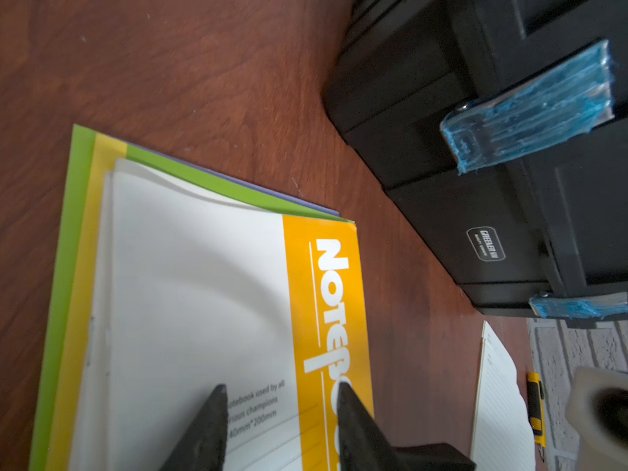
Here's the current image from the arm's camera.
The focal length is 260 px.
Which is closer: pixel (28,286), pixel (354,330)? I'd say pixel (28,286).
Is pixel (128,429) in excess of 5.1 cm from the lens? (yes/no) Yes.
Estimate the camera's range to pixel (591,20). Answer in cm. Pixel (591,20) sits about 13.2 cm away.
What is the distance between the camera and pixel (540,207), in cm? That's 21.6 cm.
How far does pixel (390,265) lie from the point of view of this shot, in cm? Somewhere near 24.8 cm.
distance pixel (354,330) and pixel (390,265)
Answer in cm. Close to 9.6 cm.
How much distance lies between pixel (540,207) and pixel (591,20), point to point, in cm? Just about 11.7 cm.
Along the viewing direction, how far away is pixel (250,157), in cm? Close to 14.8 cm.
